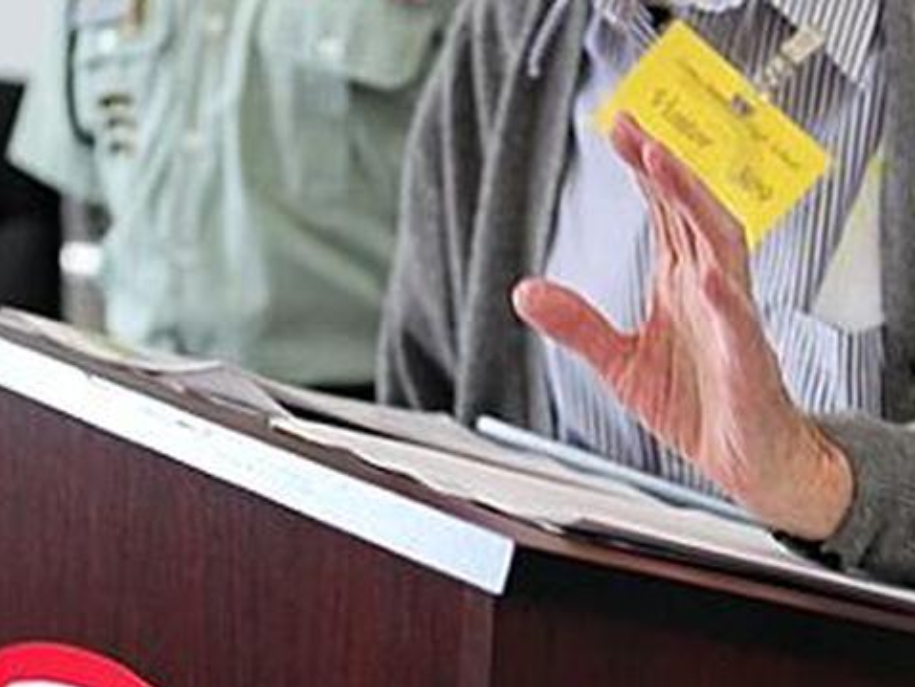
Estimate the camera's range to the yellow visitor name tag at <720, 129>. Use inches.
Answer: 81.7 inches
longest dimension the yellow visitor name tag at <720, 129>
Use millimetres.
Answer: 105 millimetres
